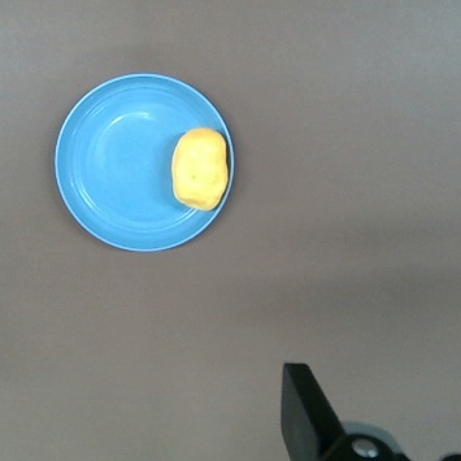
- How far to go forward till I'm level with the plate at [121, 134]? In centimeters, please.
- 42.4 cm
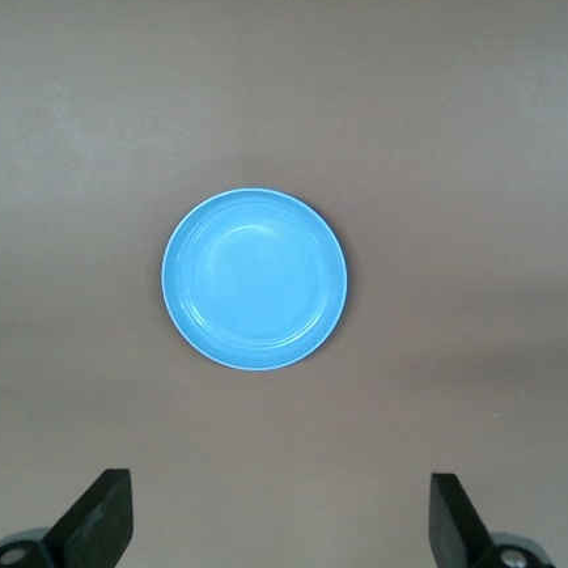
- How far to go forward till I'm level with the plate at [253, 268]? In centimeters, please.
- 40.7 cm
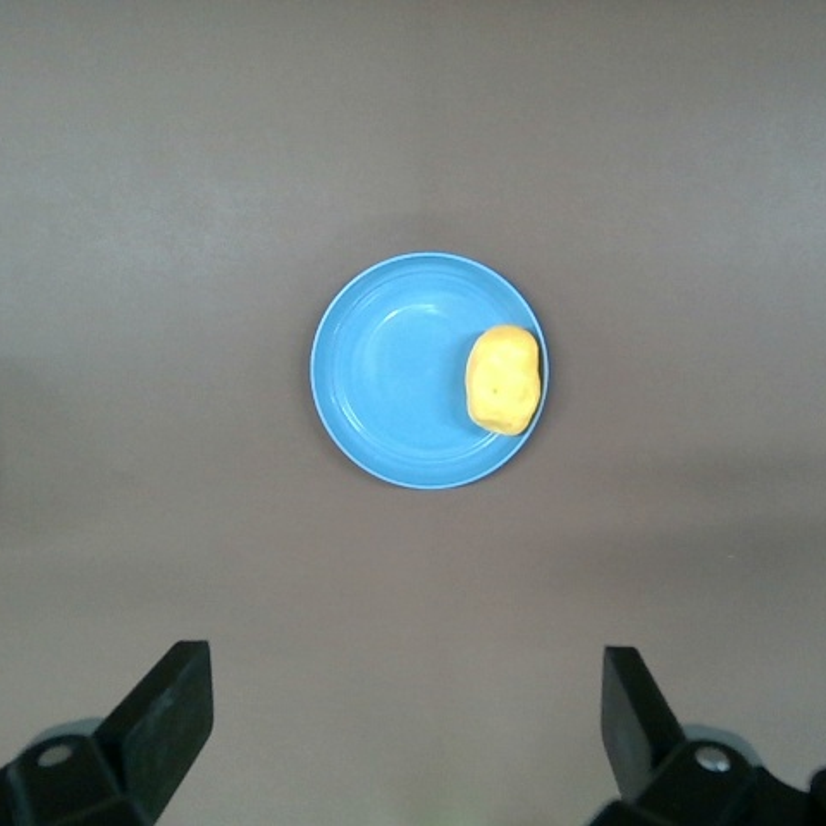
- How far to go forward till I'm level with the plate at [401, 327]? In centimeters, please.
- 42.3 cm
